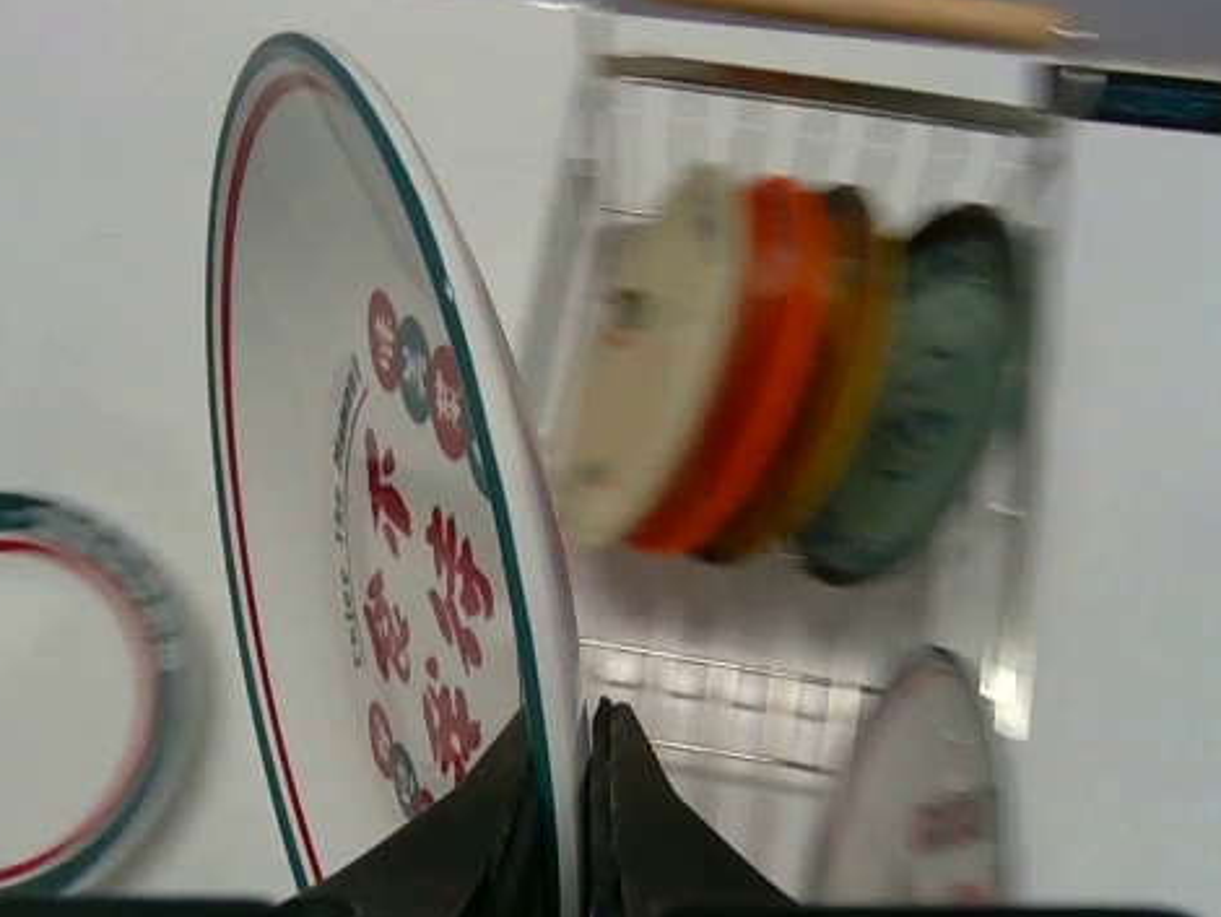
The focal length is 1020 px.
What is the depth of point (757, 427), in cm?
33.8
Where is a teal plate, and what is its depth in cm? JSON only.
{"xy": [959, 336], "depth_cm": 37.8}
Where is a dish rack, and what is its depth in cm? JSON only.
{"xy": [752, 666], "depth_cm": 45.8}
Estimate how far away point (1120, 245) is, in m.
0.518
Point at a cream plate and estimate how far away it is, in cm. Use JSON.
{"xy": [398, 580], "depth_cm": 20.2}
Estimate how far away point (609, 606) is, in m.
0.469
